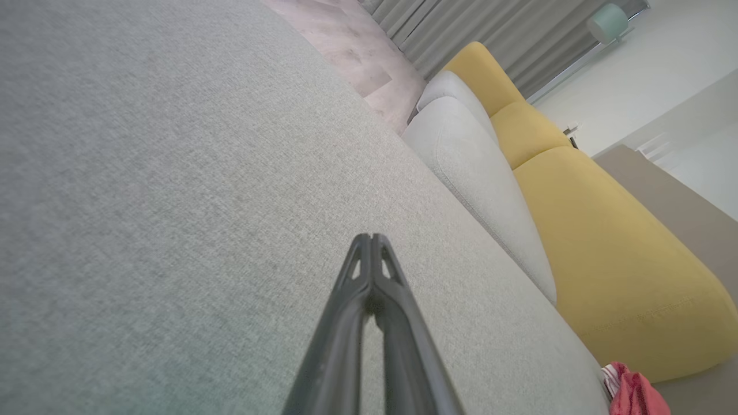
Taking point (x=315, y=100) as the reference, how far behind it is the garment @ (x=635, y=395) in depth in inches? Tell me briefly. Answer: Something like 4.7 inches.
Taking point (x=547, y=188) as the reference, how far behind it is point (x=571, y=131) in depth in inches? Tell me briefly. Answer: Something like 30.0 inches.
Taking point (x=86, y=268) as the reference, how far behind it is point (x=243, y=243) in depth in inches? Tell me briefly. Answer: Something like 1.8 inches.
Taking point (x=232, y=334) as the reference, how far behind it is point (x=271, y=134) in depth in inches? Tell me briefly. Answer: Something like 3.1 inches.
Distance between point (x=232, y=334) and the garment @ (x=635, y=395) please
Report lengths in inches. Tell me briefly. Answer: Close to 22.6 inches.
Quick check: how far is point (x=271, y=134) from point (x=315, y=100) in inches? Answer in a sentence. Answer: It's about 3.7 inches.
